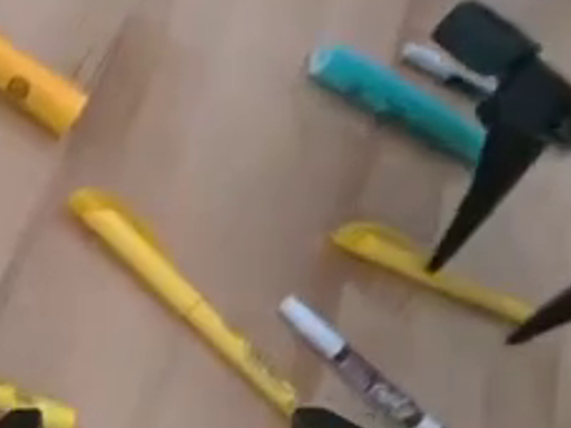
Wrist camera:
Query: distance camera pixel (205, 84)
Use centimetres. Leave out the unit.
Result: 37.5
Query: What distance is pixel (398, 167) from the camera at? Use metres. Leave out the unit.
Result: 0.433
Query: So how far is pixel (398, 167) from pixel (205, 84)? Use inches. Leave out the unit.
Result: 4.5
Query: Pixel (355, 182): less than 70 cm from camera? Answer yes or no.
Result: yes
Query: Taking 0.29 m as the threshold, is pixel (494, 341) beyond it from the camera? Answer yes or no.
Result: yes
